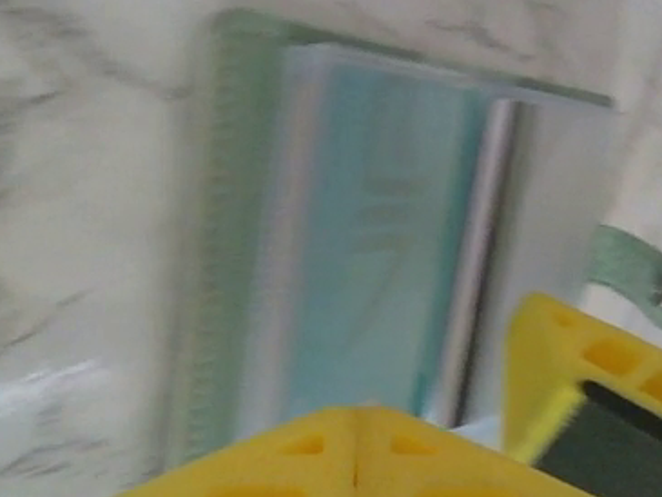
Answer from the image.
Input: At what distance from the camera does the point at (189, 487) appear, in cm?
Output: Roughly 7.2 centimeters
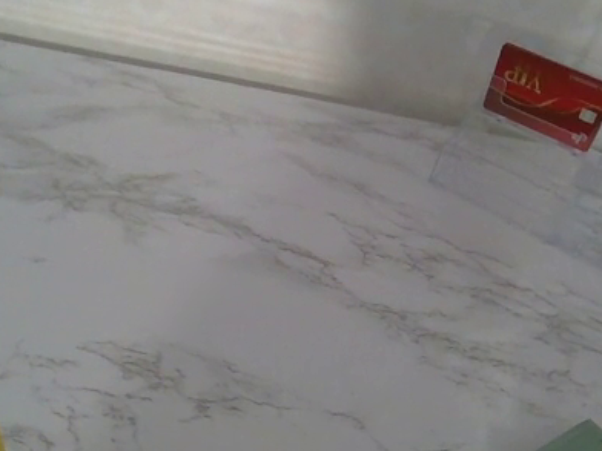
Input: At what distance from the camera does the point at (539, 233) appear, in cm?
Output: Roughly 42.6 centimeters
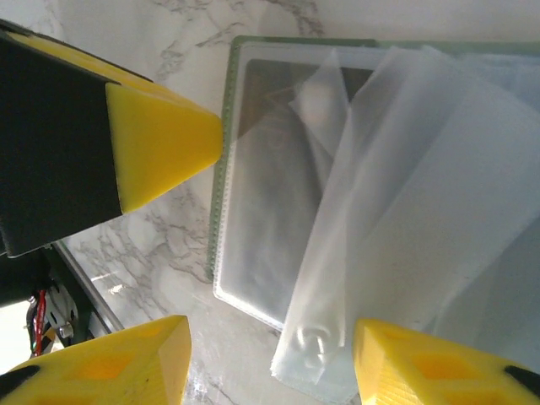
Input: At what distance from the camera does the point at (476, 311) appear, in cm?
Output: Roughly 8.7 centimeters
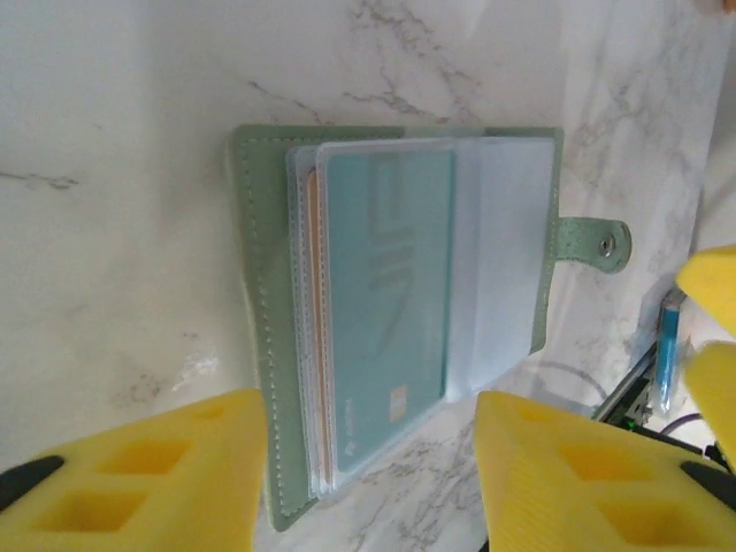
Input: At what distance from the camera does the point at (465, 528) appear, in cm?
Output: Roughly 22.2 centimeters
